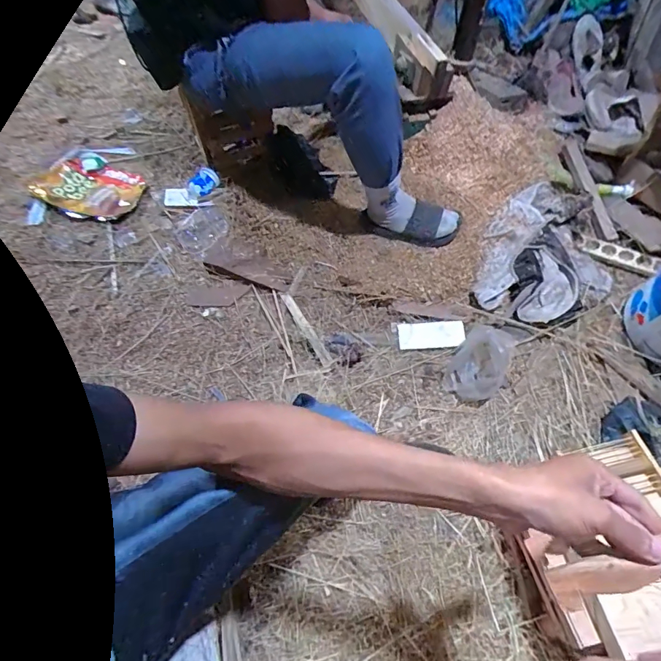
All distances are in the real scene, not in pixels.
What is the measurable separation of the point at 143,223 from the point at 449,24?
1488 millimetres

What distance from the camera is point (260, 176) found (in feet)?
4.17

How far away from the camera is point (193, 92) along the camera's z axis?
1.04 meters

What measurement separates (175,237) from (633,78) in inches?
66.05

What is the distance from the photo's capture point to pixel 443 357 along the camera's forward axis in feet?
3.24

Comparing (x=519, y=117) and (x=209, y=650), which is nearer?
(x=209, y=650)

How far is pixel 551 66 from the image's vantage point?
153.8cm

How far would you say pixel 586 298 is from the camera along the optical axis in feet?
3.33

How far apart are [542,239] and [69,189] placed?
1244 mm

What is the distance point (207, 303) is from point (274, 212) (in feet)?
1.07

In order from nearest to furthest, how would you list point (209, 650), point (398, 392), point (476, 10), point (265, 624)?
point (209, 650), point (265, 624), point (398, 392), point (476, 10)

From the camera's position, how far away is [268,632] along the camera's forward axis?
69.5cm

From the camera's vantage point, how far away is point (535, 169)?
4.075 ft

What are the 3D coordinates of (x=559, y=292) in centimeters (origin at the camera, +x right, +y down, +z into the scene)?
(55.5, -9.1, 101.3)

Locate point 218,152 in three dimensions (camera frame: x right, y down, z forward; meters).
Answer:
(-0.332, -0.529, 1.241)

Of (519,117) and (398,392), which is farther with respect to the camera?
(519,117)

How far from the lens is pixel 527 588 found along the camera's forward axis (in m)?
0.75

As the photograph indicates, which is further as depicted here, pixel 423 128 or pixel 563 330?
pixel 423 128

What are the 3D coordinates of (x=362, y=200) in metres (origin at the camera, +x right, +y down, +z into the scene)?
(0.097, -0.389, 1.250)

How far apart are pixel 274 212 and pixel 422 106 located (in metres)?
0.53

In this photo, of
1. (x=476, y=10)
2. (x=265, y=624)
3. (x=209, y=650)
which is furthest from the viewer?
(x=476, y=10)

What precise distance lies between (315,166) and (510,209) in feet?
1.86

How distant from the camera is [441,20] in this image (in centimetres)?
166.1
